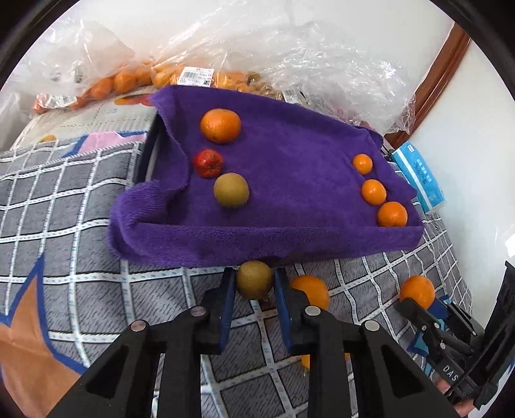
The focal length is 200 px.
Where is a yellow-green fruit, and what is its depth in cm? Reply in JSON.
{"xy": [254, 280], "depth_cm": 10.8}
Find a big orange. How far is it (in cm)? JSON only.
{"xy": [372, 189], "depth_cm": 21.1}
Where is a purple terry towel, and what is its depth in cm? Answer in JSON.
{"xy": [306, 209], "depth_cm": 18.1}
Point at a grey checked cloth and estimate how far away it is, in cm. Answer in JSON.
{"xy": [254, 388], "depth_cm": 9.0}
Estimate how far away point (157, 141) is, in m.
0.146
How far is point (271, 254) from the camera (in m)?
0.125
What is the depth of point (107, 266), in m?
0.100
